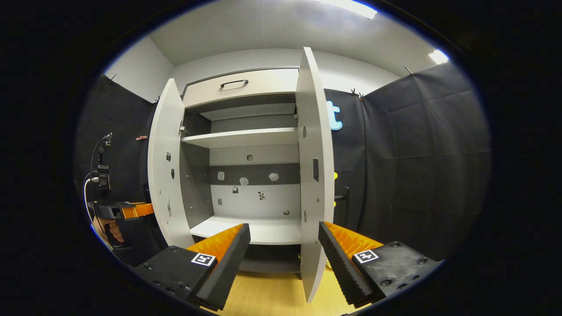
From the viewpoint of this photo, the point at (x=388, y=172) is 25 inches away.
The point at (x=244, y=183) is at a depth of 25 inches.
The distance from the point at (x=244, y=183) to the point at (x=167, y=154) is 15 inches.
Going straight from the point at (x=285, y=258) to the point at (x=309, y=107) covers 25 inches.
